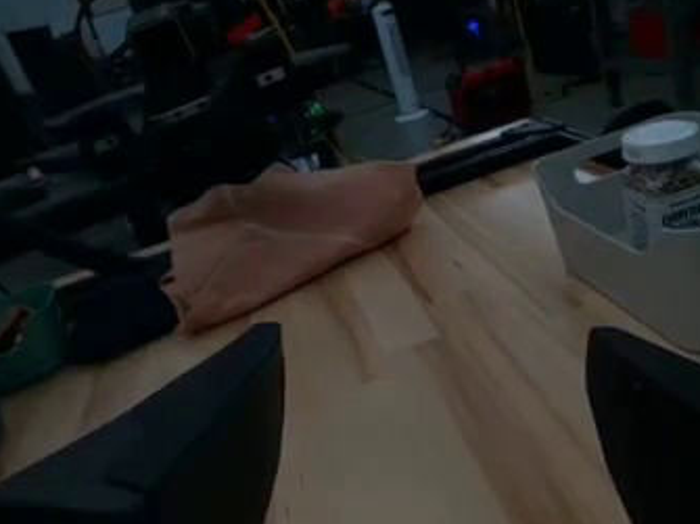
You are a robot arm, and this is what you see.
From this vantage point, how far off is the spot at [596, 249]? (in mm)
Roughly 438 mm.
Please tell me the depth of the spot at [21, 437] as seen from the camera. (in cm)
Roughly 53.5 cm.
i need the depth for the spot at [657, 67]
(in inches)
Roughly 106.4 in.
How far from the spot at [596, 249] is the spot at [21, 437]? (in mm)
Roughly 447 mm.
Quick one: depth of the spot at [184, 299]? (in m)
Roughly 0.617 m.
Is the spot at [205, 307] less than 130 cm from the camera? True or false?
True.
